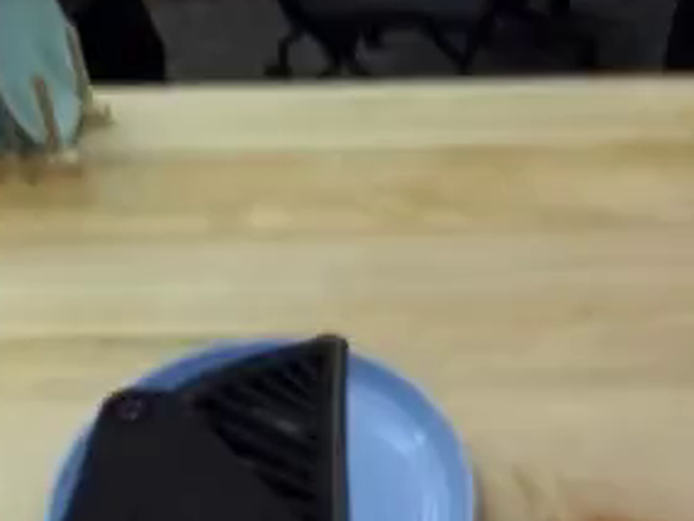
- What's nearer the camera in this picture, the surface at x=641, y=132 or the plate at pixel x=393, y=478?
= plate at pixel x=393, y=478
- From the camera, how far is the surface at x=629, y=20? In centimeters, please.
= 260.3
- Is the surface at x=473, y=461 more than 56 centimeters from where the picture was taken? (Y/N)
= N
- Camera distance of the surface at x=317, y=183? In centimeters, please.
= 58.5
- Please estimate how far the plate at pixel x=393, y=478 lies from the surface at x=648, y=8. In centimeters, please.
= 257.4
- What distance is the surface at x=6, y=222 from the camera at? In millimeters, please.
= 558
